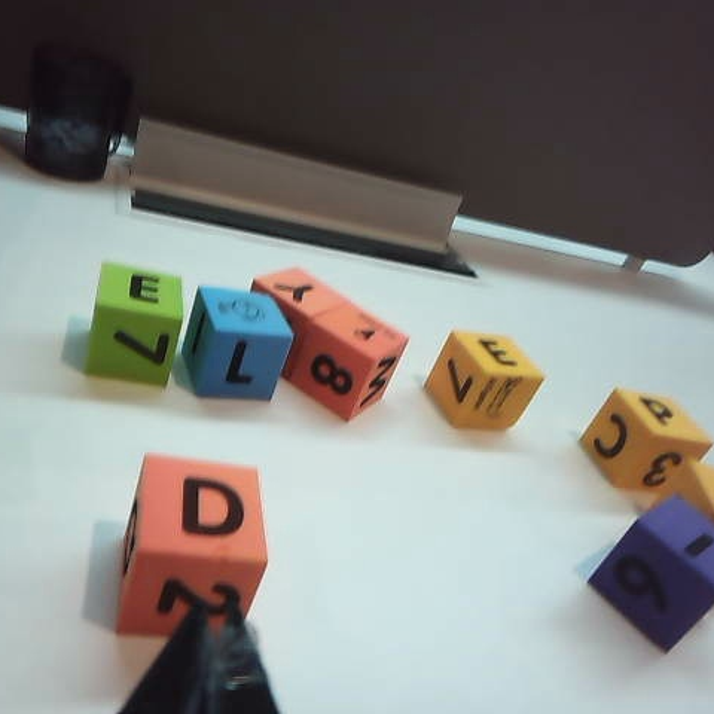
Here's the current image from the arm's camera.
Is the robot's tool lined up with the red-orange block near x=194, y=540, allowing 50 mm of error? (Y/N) N
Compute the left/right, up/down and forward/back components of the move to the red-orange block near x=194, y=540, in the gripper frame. 25 mm to the left, then 104 mm down, then 125 mm forward
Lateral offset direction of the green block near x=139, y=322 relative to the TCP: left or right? Left
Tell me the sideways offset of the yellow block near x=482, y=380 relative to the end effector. 140 mm to the right
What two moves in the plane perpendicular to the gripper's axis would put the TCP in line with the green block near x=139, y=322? 74 mm to the left, then 88 mm down
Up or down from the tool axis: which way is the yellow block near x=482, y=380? Down
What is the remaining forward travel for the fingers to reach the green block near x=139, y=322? 280 mm
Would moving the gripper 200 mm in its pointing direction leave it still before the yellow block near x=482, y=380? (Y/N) Y
